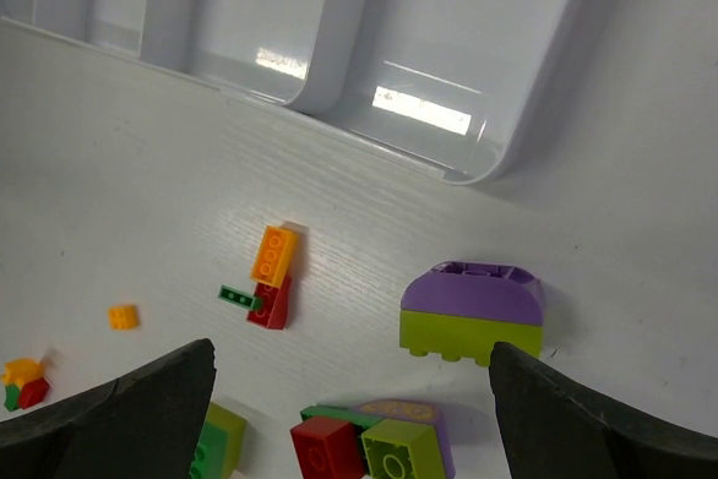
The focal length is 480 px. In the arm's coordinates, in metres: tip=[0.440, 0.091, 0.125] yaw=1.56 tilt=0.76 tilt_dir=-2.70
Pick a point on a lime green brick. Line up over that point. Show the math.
Lime green brick: at (402, 450)
Spot straight below the gripper: (424, 298)
Gap right in the image ≈ -0.005 m
Gap up in the image ≈ -0.072 m
Image right, in the arm's axes = (cos(yaw), sin(yaw)) = (cos(1.56), sin(1.56)) = (0.011, 1.000)
Image up, in the arm's axes = (-sin(yaw), cos(yaw)) = (-1.000, 0.011)
Move = gap right × image right + gap up × image up = -0.005 × (0.011, 1.000) + (-0.072) × (-1.000, 0.011) = (0.072, -0.006) m
Goal = tip + move = (0.440, 0.091) + (0.072, -0.006) = (0.512, 0.085) m
Length of the move = √(0.072² + (-0.006)²) = 0.072 m
Already lined up (within 0.02 m)? 0.072 ≥ 0.02, so no
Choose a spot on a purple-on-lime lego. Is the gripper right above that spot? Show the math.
Purple-on-lime lego: at (460, 288)
Spot straight below the gripper: (424, 298)
Gap right in the image ≈ 0.017 m
Gap up in the image ≈ 0.005 m
Image right, in the arm's axes = (cos(yaw), sin(yaw)) = (cos(1.56), sin(1.56)) = (0.011, 1.000)
Image up, in the arm's axes = (-sin(yaw), cos(yaw)) = (-1.000, 0.011)
Move = gap right × image right + gap up × image up = 0.017 × (0.011, 1.000) + 0.005 × (-1.000, 0.011) = (-0.005, 0.017) m
Goal = tip + move = (0.440, 0.091) + (-0.005, 0.017) = (0.435, 0.108) m
Length of the move = √((-0.005)² + 0.017²) = 0.018 m
Lined up (within 0.02 m)? 0.018 < 0.02, so yes
